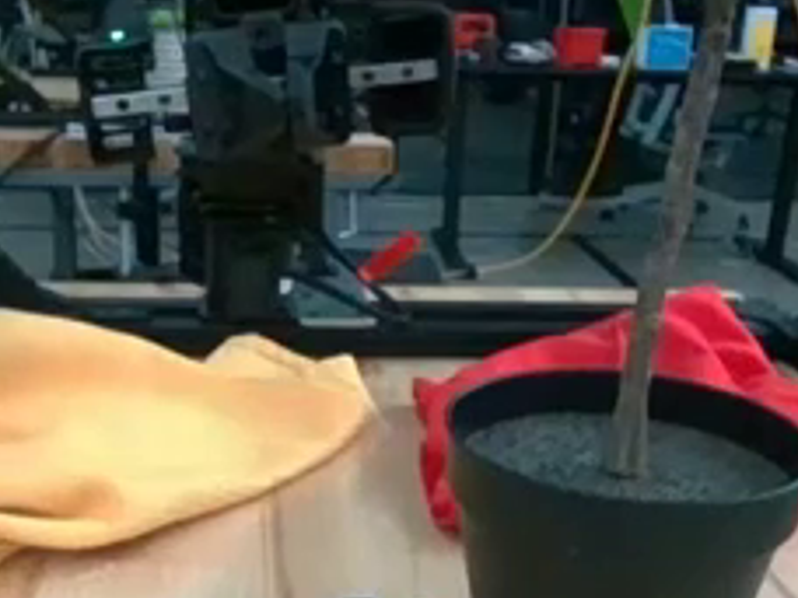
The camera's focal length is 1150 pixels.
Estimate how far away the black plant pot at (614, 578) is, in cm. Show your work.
Actual size ~ 10.6 cm
Edges: (449, 450), (751, 597)
Apparent size = sqrt((751 - 449)**2 + (597 - 450)**2) = 336 px
Distance from the camera = focal length * actual size / apparent size = 1150 * 10.6 / 336 = 36.3 cm
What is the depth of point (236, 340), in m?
0.70
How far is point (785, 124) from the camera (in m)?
4.76
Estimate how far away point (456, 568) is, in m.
0.50
